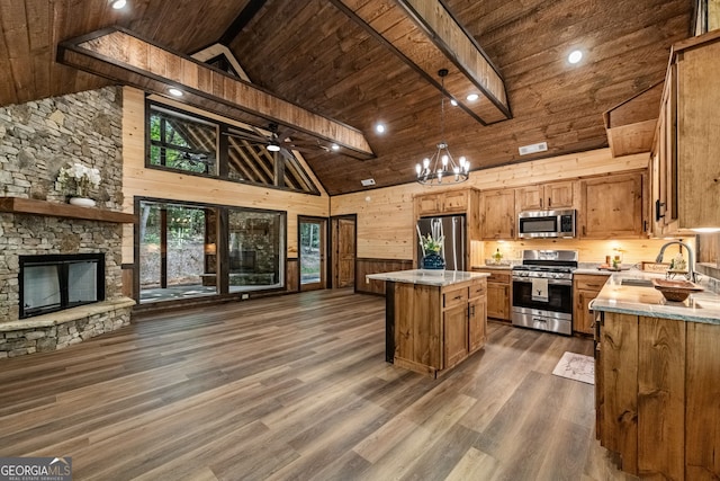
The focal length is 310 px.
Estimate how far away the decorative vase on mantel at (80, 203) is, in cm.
427.7
